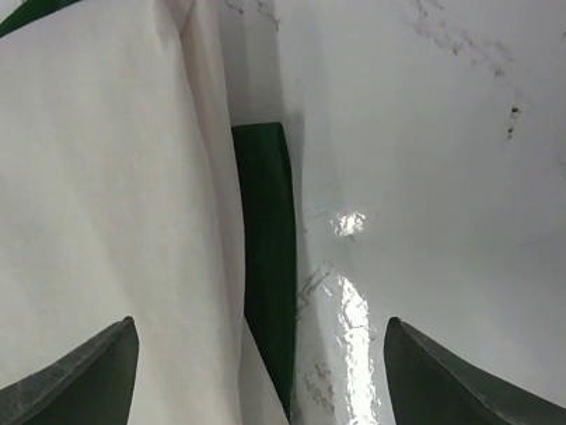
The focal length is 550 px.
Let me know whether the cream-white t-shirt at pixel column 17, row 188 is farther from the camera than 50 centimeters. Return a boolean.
False
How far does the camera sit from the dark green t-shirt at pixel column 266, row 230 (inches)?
Around 7.8 inches.
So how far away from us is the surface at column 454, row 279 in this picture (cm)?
Around 17.7 centimeters.
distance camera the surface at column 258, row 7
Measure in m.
Around 0.199 meters.
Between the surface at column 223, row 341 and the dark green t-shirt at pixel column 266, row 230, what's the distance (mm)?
Around 44 millimeters.
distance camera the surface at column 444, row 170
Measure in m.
Around 0.175 meters.
